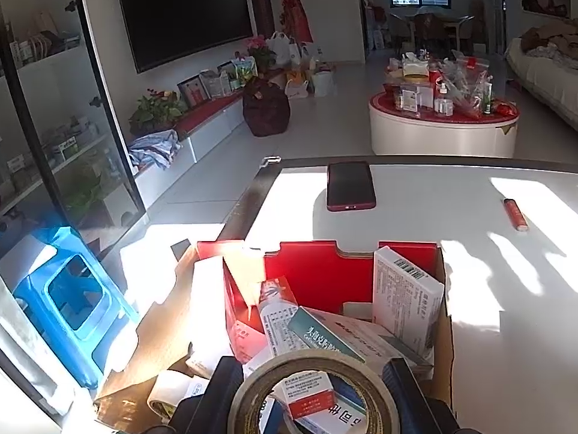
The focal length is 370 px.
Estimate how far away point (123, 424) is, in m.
0.251
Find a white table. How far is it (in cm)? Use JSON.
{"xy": [557, 305], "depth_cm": 35.2}
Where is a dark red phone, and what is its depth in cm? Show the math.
Location: (349, 187)
Endpoints: (326, 187), (373, 184)
Span in the image = sqrt((373 - 326)^2 + (187 - 184)^2) = 47 px
True span ≈ 7.8 cm
Depth = focal length * true span / span in the image = 370 * 7.8 / 47 = 61.4 cm
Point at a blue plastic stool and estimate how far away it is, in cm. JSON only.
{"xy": [76, 300], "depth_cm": 121.1}
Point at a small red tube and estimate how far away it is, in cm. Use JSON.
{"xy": [516, 213], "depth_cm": 48.4}
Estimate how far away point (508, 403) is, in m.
0.280
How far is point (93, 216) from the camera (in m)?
1.433
